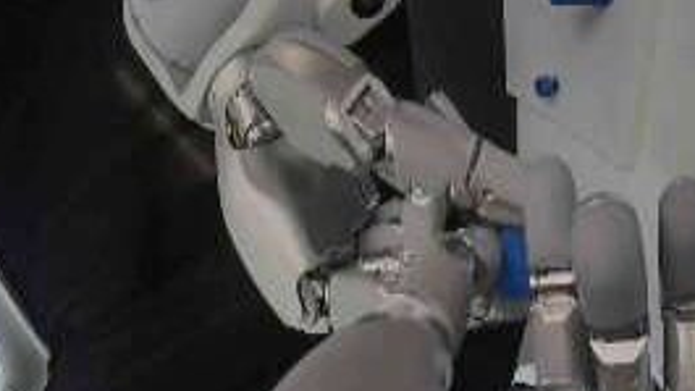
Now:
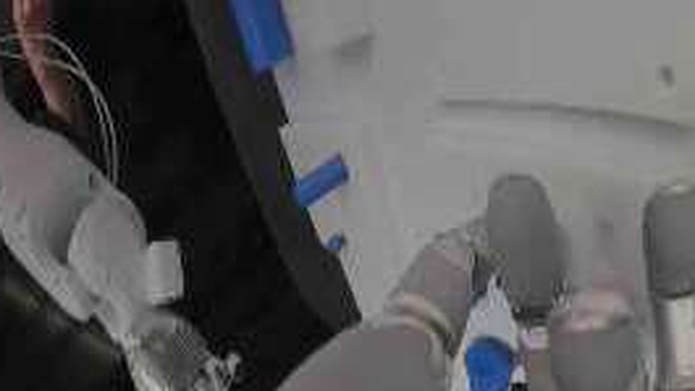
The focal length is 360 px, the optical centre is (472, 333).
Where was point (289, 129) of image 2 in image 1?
out of view
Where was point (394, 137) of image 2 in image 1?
out of view
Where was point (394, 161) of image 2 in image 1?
[690, 1]
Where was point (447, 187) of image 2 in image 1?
out of view
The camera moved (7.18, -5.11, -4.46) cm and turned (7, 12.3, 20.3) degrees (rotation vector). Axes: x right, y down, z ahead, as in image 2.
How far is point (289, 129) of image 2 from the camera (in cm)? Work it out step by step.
In image 1: out of view, so can't triangulate
Depth: about 26.4 cm
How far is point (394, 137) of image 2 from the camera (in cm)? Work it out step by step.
In image 1: out of view, so can't triangulate
Depth: about 18.8 cm
